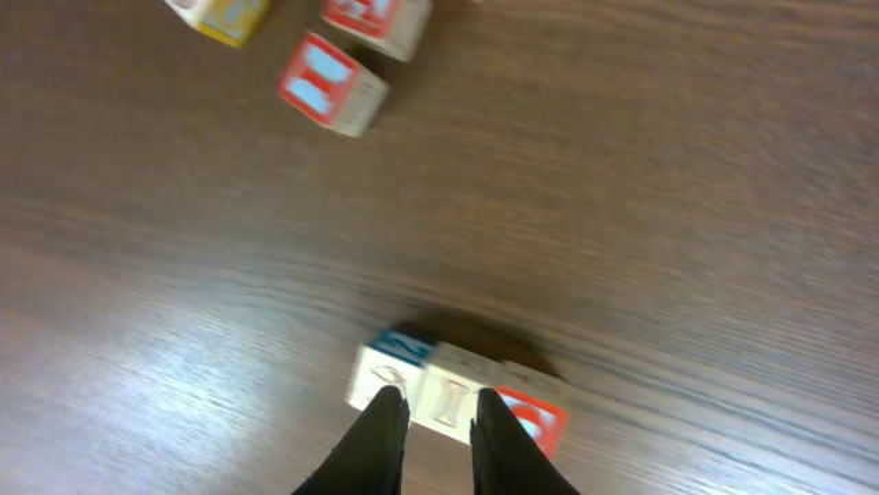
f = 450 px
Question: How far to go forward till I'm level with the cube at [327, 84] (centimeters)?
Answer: 13.1cm

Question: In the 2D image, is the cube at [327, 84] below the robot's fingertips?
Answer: no

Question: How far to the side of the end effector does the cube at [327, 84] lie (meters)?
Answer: left: 0.047m

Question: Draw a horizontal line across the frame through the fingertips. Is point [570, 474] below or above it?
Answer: below

